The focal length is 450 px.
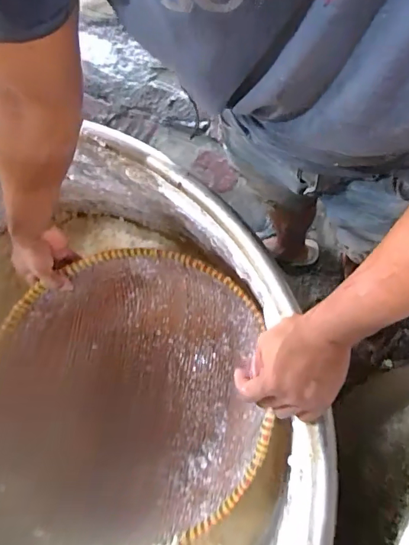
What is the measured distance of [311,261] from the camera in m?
1.32

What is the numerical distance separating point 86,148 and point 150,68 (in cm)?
99.8

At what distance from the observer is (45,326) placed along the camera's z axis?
75.2 cm

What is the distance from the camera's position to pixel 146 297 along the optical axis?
80.3 cm

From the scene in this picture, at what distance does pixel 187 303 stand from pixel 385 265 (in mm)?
465

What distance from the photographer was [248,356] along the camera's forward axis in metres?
0.74

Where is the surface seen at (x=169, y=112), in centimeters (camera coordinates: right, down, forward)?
(-11.4, -52.4, 145.7)

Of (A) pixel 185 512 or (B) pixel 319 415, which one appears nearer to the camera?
(B) pixel 319 415

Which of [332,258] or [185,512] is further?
[332,258]

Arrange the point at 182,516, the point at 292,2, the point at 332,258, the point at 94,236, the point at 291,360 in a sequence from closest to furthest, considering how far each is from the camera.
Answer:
1. the point at 292,2
2. the point at 291,360
3. the point at 182,516
4. the point at 94,236
5. the point at 332,258

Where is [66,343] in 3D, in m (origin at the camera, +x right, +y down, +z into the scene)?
(-0.231, 0.118, 0.781)

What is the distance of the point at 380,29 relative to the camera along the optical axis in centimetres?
21.7

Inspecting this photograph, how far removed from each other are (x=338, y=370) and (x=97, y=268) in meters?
0.42

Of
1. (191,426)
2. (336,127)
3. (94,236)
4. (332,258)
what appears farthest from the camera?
(332,258)

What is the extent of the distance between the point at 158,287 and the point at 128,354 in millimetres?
136

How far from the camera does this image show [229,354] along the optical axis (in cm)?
77.7

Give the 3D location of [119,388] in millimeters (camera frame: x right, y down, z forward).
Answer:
(-148, 202, 815)

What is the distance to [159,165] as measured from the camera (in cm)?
54.9

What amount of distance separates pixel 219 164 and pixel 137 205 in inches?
28.66

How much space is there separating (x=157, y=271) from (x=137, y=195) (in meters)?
0.13

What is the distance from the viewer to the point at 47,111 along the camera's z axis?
431 mm

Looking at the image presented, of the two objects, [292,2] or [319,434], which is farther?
[319,434]

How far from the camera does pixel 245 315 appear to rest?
73.0 centimetres
